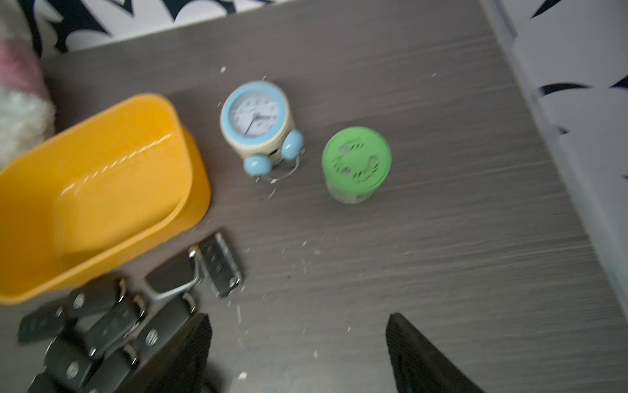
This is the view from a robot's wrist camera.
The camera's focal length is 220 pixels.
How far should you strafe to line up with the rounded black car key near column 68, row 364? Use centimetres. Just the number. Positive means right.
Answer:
-27.2
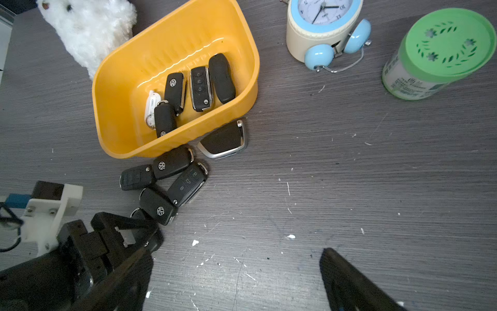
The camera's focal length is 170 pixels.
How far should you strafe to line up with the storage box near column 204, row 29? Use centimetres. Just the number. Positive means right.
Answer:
-6.1
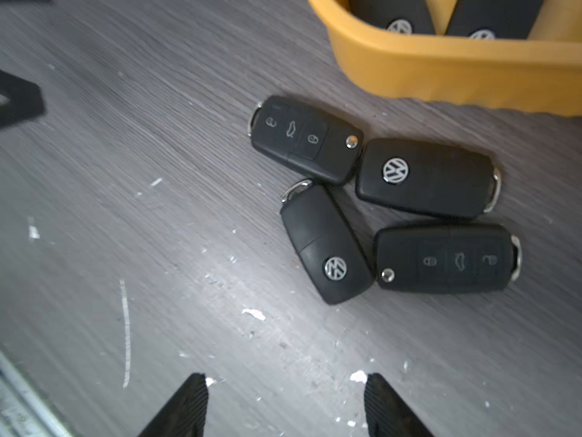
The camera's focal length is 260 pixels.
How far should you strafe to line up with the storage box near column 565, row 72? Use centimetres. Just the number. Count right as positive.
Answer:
8.8
